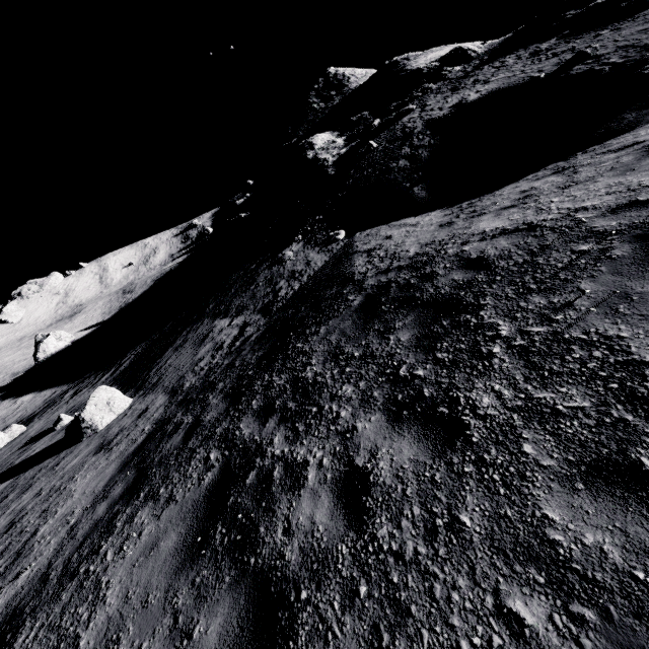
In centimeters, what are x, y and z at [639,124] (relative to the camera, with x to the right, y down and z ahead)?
(782, -497, 805)

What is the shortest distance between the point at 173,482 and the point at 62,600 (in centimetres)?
163

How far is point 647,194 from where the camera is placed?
14.5ft

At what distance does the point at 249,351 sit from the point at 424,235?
18.5 feet

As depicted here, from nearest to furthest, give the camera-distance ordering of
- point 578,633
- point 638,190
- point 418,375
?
point 578,633 → point 418,375 → point 638,190

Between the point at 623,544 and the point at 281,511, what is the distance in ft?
8.80

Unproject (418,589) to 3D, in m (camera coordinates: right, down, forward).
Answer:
(0.63, 1.77, 2.17)

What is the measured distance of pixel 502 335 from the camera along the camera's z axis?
12.1 ft

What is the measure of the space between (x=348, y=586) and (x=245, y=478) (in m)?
2.00

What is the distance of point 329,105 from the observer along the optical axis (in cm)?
4038

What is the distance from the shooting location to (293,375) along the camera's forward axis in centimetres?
557

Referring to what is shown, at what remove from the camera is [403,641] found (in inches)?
78.7

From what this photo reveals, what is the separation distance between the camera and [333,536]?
280cm

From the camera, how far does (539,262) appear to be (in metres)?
4.45

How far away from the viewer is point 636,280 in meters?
3.30

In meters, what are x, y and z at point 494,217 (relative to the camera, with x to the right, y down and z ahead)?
(3.72, -2.34, 7.10)

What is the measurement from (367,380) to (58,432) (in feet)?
47.0

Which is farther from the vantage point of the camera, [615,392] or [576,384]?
[576,384]

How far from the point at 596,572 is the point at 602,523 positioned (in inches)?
11.1

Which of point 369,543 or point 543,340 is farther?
point 543,340

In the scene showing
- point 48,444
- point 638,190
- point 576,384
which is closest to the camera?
point 576,384

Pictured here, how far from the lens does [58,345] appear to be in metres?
34.6
